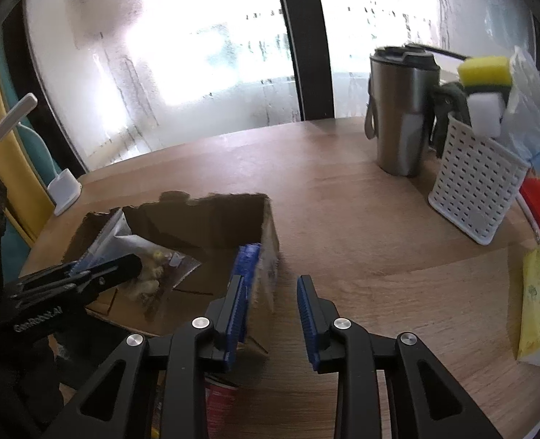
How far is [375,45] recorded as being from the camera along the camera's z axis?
311 mm

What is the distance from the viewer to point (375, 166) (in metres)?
0.291

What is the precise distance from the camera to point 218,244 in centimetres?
23.2

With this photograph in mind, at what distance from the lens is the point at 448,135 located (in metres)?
0.156

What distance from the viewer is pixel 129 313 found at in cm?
19.9

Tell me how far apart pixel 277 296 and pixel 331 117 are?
0.401 metres

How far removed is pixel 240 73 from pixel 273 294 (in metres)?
0.451

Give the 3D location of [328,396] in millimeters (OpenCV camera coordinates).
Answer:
(45, 134, 126)

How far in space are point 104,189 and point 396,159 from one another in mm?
581

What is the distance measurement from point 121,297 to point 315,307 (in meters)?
0.240

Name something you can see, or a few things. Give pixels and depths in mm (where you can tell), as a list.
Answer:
- blue packet (248, 264): 150 mm
- clear bag (154, 271)

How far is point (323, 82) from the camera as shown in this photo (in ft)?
1.254

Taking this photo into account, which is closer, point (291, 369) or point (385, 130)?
point (291, 369)

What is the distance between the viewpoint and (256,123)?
50.9 centimetres

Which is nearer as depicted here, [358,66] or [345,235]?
[345,235]

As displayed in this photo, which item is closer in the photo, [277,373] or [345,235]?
[277,373]

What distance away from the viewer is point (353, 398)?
0.043m

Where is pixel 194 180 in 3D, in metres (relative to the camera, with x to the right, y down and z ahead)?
(-0.125, -0.064, 0.354)
